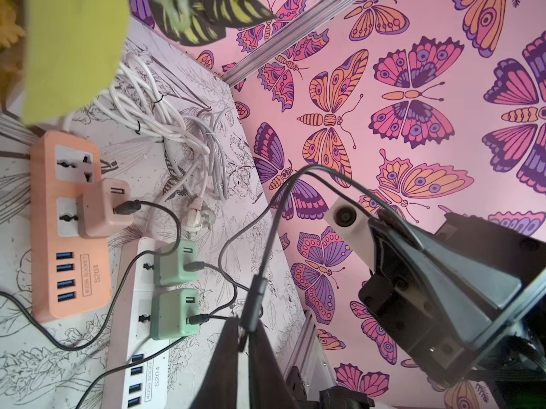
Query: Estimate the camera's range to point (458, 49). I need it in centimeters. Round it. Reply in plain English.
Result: The z-distance from the camera to point (458, 49) is 55 cm.
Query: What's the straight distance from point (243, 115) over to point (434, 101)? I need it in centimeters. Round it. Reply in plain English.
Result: In the real scene, point (243, 115) and point (434, 101) are separated by 50 cm, point to point.
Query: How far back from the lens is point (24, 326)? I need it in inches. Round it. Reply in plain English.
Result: Relative to the camera, point (24, 326) sits at a depth of 6 in.
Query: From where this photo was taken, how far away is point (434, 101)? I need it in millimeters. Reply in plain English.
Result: Along the camera's viewing axis, point (434, 101) is 577 mm out.
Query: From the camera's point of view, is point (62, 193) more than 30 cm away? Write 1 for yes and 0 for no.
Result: 0
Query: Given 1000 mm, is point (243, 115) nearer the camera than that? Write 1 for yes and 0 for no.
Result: 1
